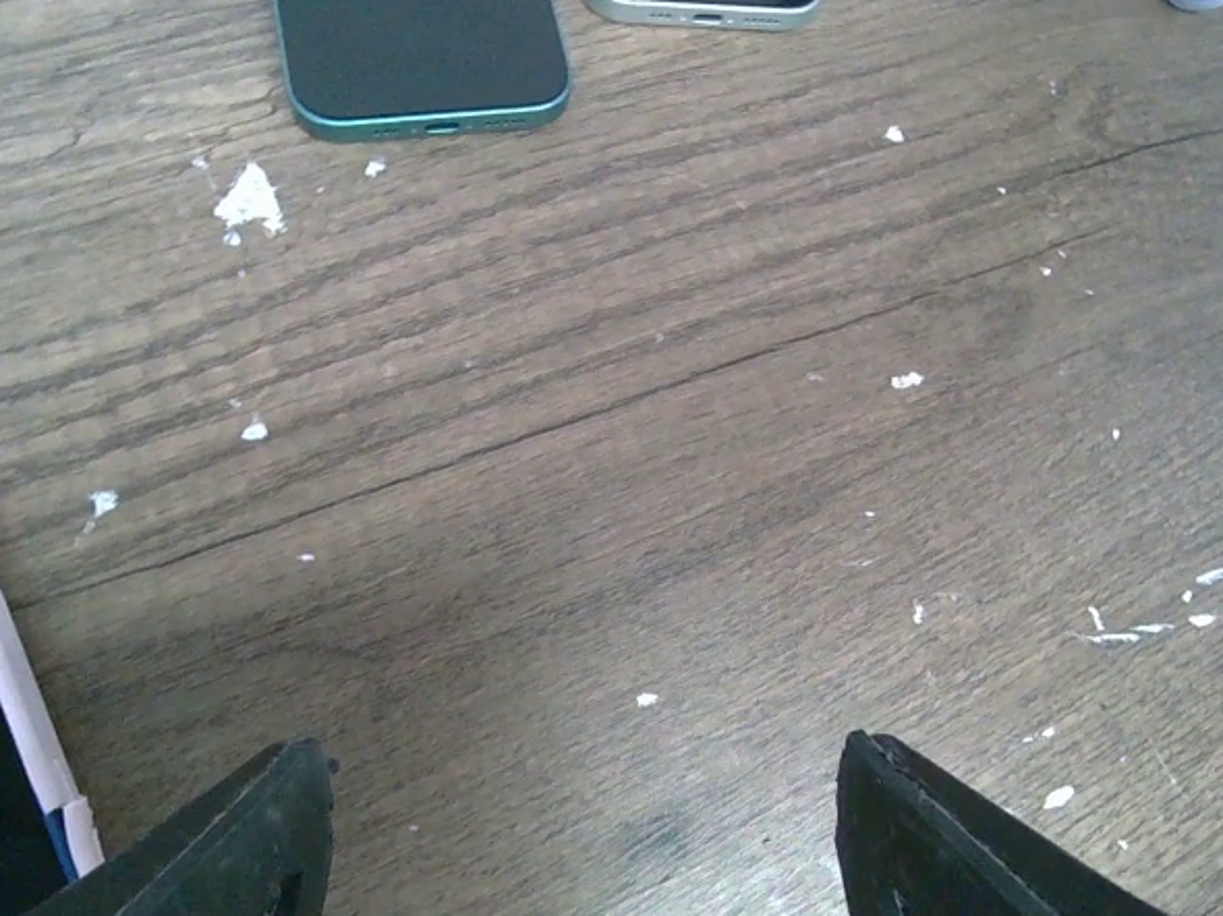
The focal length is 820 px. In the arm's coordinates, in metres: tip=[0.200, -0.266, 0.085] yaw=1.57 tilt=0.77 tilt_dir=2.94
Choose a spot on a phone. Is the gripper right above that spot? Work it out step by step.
Phone: at (384, 61)
Spot straight below the gripper: (514, 776)
Offset right in the image ≈ -0.036 m
Offset up in the image ≈ 0.169 m
Image right, in the arm's axes = (cos(yaw), sin(yaw)) = (cos(1.57), sin(1.57)) = (0.001, 1.000)
Image up, in the arm's axes = (-sin(yaw), cos(yaw)) = (-1.000, 0.001)
Move = offset right × image right + offset up × image up = -0.036 × (0.001, 1.000) + 0.169 × (-1.000, 0.001) = (-0.169, -0.036) m
Goal = tip + move = (0.200, -0.266) + (-0.169, -0.036) = (0.031, -0.302) m
Length of the move = √((-0.169)² + (-0.036)²) = 0.173 m
Lined up (within 0.02 m)? 0.173 ≥ 0.02, so no
